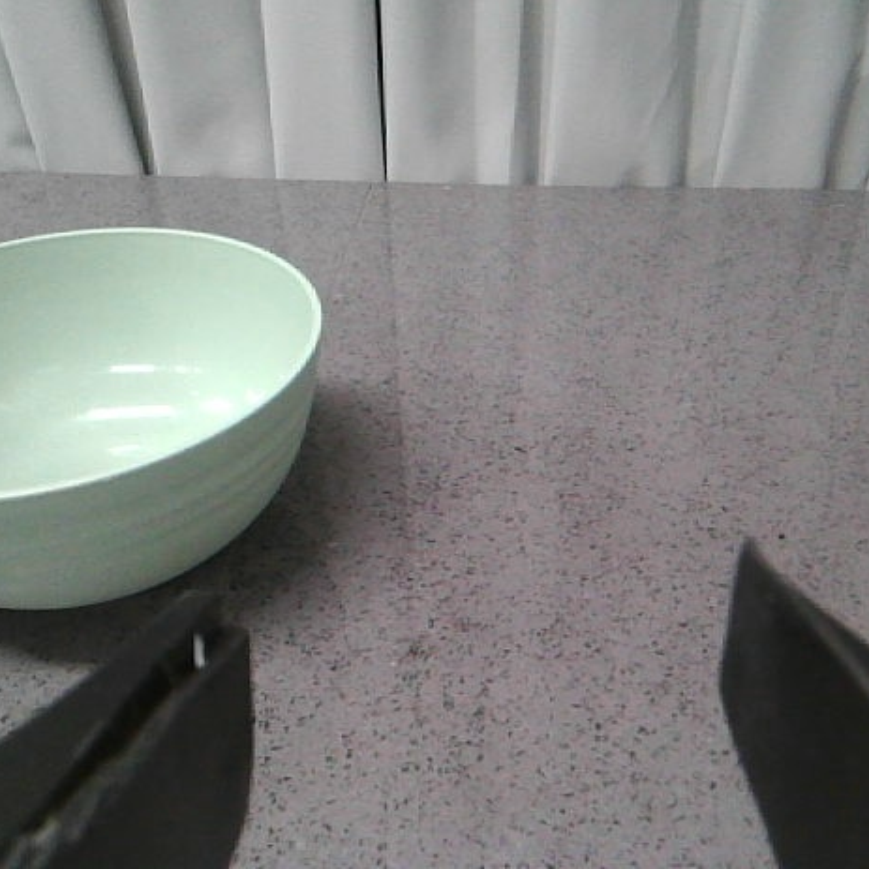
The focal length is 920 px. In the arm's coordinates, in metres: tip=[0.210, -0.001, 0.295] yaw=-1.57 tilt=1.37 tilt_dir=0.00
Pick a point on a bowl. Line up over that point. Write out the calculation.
Bowl: pixel (91, 395)
Going straight down, the gripper lands: below the picture
Gap right in the picture ≈ -0.186 m
Gap up in the picture ≈ 0.298 m
Picture right, in the arm's axes = (cos(yaw), sin(yaw)) = (cos(-1.57), sin(-1.57)) = (0.001, -1.000)
Picture up, in the arm's axes = (-sin(yaw), cos(yaw)) = (1.000, 0.001)
Move = gap right × picture right + gap up × picture up = -0.186 × (0.001, -1.000) + 0.298 × (1.000, 0.001) = (0.298, 0.186) m
New position = tip + move = (0.210, -0.001) + (0.298, 0.186) = (0.508, 0.185) m
Distance to move = √(0.298² + 0.186²) = 0.351 m
Lined up to begin with (within 0.02 m)? 0.351 ≥ 0.02, so no
